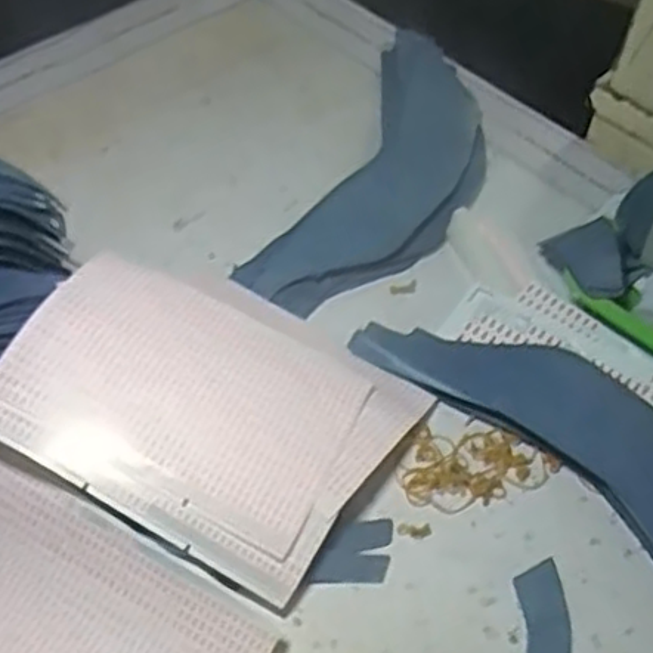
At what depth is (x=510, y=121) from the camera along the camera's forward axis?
840mm

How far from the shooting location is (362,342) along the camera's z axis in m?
0.67

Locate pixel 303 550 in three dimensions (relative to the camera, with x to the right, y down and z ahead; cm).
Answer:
(-1.3, 13.1, 52.8)

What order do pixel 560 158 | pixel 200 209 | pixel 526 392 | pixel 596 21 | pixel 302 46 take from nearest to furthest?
pixel 526 392, pixel 200 209, pixel 560 158, pixel 302 46, pixel 596 21

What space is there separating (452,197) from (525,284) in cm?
10.8

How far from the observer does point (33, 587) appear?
0.52m

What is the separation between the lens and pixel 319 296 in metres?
0.69

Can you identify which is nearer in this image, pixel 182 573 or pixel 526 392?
pixel 182 573

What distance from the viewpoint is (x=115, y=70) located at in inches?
33.70

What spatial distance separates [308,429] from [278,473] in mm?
37

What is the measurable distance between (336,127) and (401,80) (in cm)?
9.2

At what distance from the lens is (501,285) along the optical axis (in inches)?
27.42

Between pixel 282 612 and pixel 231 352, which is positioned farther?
pixel 231 352

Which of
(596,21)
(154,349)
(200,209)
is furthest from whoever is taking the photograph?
(596,21)

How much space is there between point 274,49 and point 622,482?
53.8 cm

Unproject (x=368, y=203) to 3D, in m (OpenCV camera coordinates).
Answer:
(0.034, -0.100, 0.752)

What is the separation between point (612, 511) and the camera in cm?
59.2

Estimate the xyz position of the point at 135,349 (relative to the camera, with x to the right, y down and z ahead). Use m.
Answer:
(-0.118, 0.014, 0.566)

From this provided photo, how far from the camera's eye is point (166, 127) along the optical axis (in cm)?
81.2

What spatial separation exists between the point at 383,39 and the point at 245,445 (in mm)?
516

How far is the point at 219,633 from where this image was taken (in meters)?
0.50

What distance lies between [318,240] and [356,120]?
0.15 m

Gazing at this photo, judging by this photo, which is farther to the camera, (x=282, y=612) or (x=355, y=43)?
(x=355, y=43)
